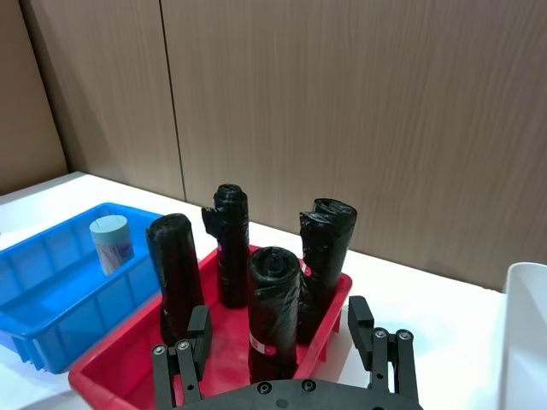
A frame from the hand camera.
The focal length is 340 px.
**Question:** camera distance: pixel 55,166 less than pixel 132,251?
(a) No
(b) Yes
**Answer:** a

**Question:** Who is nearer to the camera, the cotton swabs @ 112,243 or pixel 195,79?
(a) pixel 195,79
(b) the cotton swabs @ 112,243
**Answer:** b

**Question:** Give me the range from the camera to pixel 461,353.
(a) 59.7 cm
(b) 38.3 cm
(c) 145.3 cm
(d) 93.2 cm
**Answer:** b

